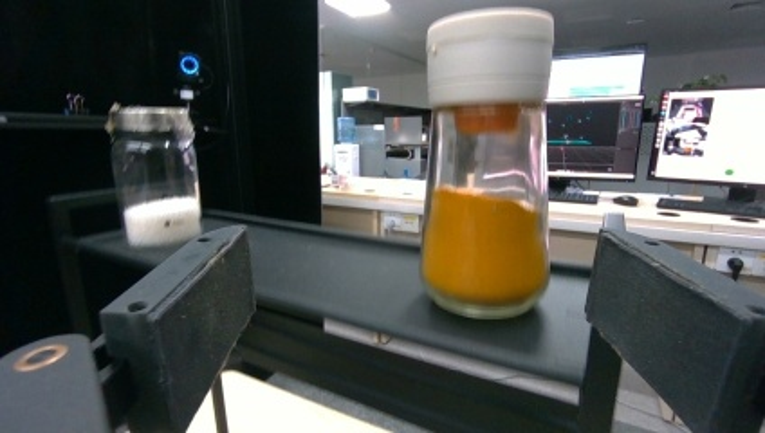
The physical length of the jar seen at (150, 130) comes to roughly 9.6 centimeters.
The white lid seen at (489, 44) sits 15.3 centimeters from the camera.
